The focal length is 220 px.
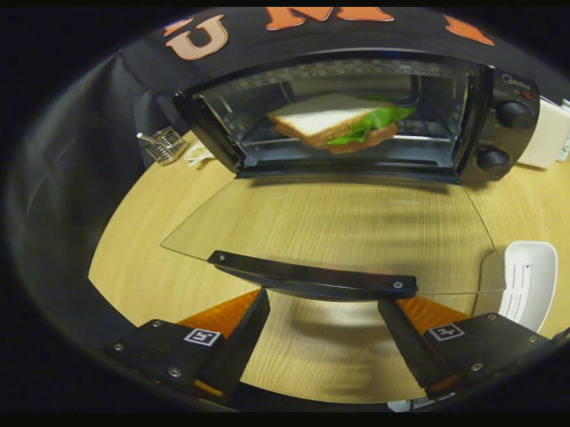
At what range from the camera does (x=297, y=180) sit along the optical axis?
294mm

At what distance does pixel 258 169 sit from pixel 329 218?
12.9cm

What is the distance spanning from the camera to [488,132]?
0.376 feet

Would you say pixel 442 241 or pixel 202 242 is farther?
pixel 202 242

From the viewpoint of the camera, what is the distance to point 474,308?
119 millimetres

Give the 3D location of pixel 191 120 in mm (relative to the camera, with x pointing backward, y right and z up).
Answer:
(-224, -118, 128)

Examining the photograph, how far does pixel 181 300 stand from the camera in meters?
0.250

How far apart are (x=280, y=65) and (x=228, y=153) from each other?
0.530ft

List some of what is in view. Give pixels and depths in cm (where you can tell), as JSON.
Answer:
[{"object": "open oven", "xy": [491, 127], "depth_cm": 10.7}, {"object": "door handle", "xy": [312, 277]}]

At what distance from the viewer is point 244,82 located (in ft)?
0.595

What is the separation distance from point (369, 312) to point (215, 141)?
283 millimetres

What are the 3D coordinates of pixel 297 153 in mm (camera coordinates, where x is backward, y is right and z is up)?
(-278, 15, 92)

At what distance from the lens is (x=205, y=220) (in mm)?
315

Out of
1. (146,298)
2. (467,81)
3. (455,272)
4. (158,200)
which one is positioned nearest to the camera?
(467,81)

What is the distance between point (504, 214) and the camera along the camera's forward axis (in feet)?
0.496

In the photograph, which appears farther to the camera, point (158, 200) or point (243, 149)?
point (158, 200)

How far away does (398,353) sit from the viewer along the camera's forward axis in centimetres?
12.7

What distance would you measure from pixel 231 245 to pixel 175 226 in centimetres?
14.6
